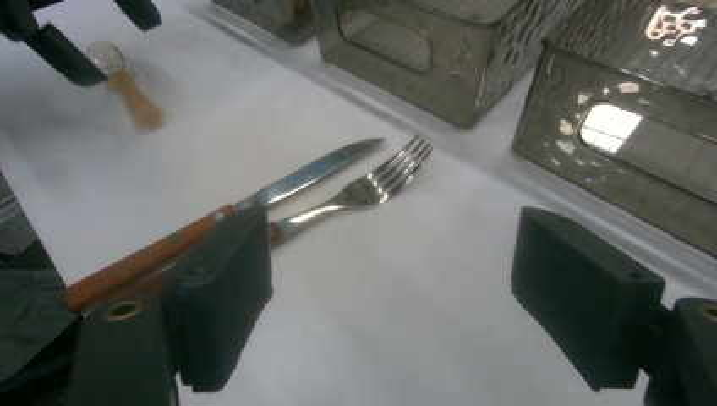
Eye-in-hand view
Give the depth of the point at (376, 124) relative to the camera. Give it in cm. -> 26.6 cm
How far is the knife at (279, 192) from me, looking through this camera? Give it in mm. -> 233 mm
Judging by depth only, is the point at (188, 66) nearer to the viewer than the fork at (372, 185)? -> No
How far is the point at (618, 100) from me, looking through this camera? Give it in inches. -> 6.7 in
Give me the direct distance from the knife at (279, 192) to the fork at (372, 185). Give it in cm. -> 5.9 cm
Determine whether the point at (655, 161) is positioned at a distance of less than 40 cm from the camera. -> Yes
